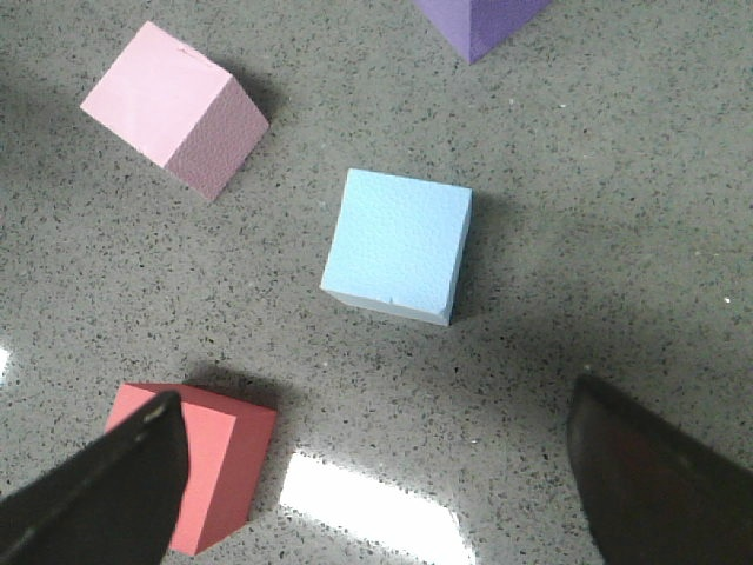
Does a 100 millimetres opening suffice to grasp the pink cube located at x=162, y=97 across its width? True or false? true
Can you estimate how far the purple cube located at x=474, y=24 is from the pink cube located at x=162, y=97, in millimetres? 167 millimetres
